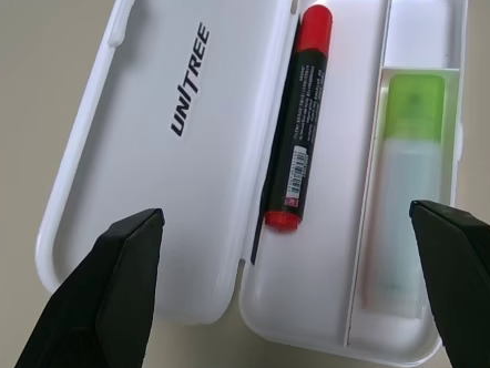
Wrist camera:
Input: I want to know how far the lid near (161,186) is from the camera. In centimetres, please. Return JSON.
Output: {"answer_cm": 17.4}
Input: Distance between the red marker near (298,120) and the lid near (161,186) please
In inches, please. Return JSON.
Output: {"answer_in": 3.0}
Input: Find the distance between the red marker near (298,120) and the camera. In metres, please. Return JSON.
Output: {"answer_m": 0.211}
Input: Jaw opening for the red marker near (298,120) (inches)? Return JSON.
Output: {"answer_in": 0.7}
